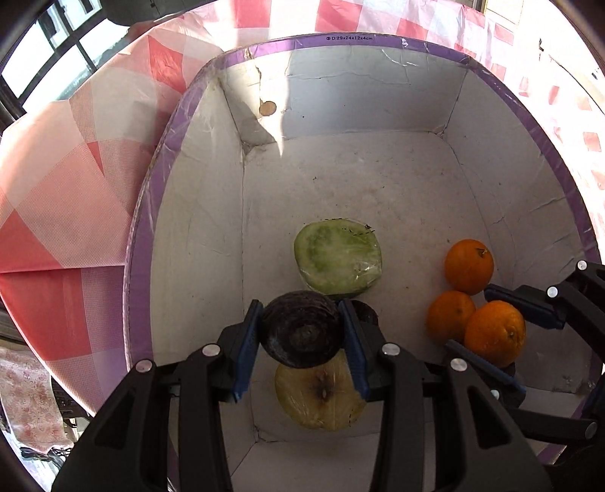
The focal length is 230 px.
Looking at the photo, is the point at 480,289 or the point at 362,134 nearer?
the point at 480,289

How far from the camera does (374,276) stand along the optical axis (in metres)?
0.153

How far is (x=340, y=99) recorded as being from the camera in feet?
0.644

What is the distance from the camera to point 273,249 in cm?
20.0

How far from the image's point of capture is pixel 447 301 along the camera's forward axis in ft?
0.466

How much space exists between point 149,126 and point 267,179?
0.429 feet

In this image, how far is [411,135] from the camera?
0.741 ft

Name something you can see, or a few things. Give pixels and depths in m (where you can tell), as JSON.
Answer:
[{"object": "box", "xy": [378, 38]}, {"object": "dark fruit", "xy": [300, 335], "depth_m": 0.100}, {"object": "checked cloth", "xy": [75, 227]}]

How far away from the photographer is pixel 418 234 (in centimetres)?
19.0

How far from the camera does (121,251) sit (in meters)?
0.085

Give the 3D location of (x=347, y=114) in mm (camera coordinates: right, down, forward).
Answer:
(48, -141, 213)

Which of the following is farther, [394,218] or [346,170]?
[346,170]

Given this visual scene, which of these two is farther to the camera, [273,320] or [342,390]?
[342,390]

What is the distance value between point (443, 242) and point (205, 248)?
195 mm

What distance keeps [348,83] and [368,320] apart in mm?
208

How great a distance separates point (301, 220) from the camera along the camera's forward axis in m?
0.206

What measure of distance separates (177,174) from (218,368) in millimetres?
103

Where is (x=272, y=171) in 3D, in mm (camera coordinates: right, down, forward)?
(-30, -79, 226)
